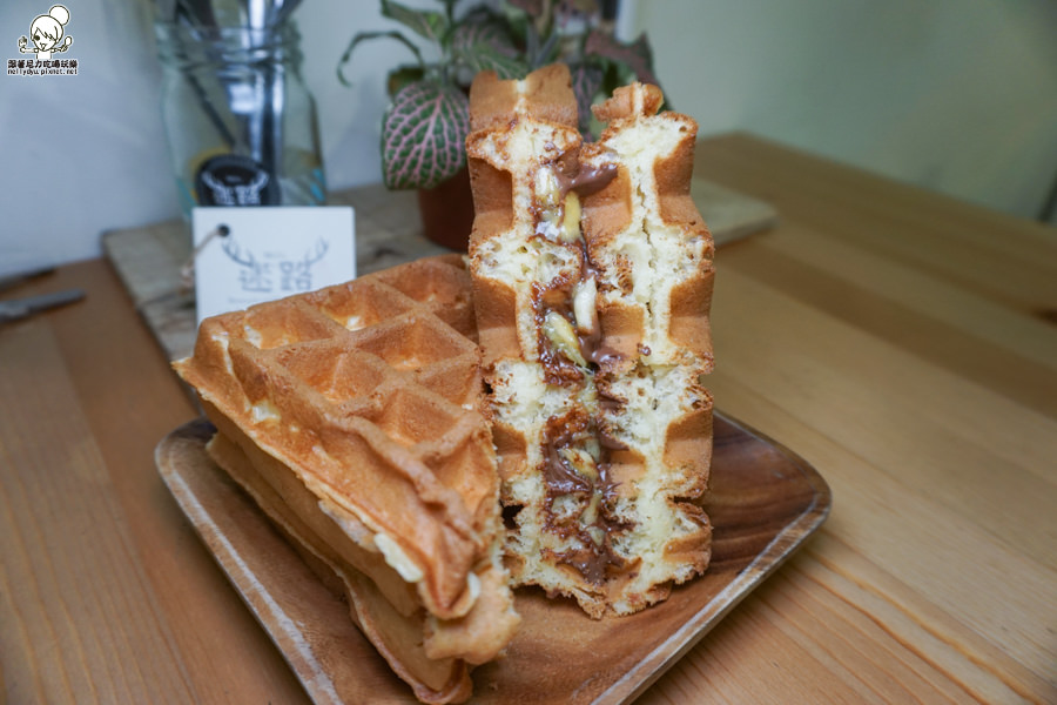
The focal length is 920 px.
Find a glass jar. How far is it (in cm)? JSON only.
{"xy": [240, 118], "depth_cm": 42.2}
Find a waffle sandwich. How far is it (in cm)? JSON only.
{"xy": [594, 337], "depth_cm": 28.8}
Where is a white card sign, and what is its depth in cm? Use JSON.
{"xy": [269, 254], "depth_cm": 38.6}
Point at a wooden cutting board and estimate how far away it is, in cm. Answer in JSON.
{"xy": [375, 249], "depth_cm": 47.4}
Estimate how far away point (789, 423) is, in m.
0.387
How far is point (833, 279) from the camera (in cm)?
49.7
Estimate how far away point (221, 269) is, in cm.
38.6
